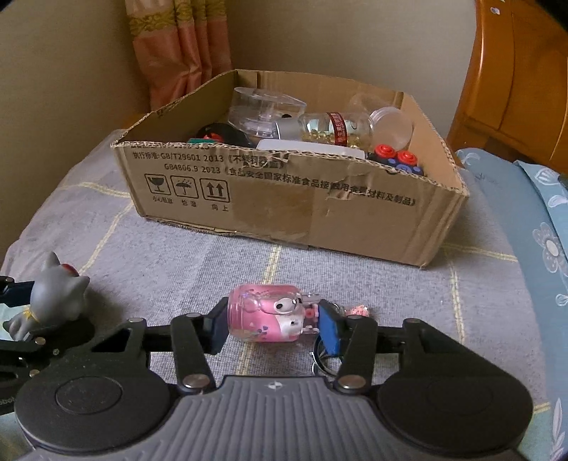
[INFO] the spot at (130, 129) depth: 0.172 m
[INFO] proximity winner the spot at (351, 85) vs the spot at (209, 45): the spot at (351, 85)
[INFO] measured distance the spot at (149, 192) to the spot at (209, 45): 0.573 m
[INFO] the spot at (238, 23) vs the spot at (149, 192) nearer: the spot at (149, 192)
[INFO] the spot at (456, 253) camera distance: 0.192 m
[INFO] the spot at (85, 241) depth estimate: 0.198 m
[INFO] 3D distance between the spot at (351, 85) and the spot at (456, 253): 0.248 m
